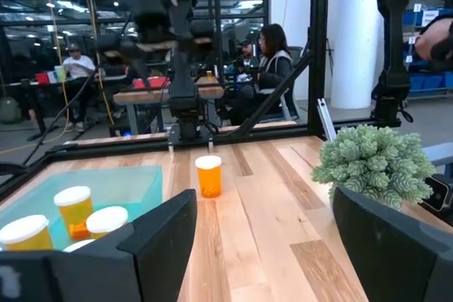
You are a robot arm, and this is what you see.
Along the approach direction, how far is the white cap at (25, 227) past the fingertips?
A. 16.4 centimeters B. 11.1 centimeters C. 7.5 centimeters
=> A
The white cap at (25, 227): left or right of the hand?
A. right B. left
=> B
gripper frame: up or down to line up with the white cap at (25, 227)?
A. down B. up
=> A
